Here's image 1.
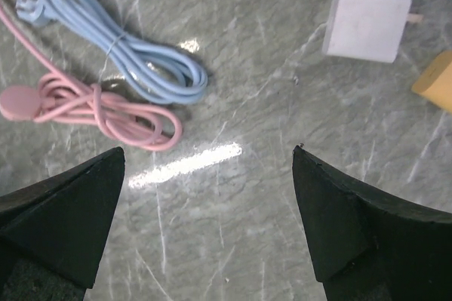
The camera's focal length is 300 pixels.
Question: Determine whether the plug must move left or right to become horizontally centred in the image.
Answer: Right

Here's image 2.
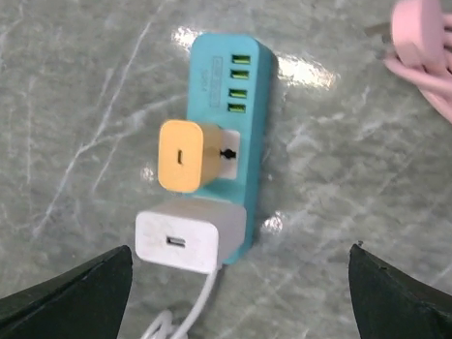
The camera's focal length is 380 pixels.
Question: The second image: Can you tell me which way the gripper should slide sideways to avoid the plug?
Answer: Left

